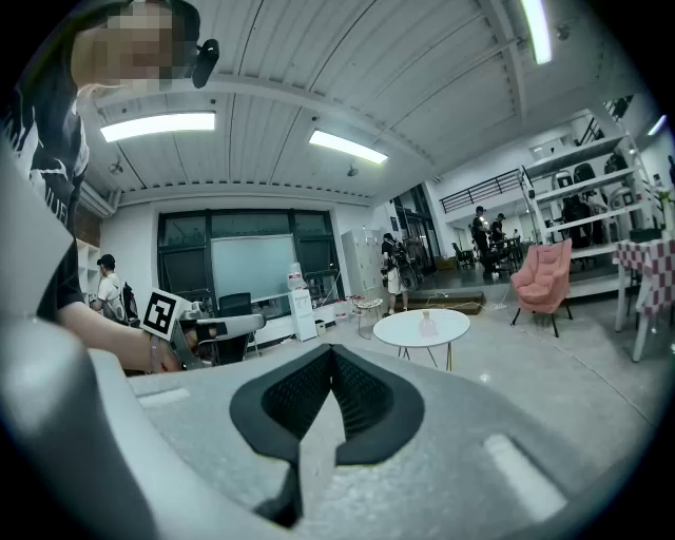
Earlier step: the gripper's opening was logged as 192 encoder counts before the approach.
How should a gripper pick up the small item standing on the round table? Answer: Gently, by its sides, keeping it upright
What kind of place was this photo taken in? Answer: It is a large indoor workspace with a smooth grey floor and long ceiling lights.
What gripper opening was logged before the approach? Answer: 192 encoder counts
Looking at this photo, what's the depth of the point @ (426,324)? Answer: 0.62 m.
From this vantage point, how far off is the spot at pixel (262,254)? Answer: 2.98 m.
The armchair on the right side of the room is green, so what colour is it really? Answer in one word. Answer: Pink
